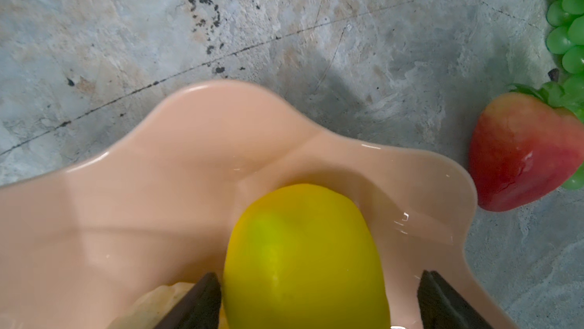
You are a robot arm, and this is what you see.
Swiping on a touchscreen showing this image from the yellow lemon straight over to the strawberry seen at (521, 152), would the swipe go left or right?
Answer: right
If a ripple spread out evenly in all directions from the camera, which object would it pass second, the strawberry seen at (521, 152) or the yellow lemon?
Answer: the strawberry
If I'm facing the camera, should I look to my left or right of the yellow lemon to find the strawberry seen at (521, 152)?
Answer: left
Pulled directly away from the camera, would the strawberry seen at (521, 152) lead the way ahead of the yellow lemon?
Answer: yes
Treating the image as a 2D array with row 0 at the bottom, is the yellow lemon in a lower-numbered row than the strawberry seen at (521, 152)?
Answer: yes
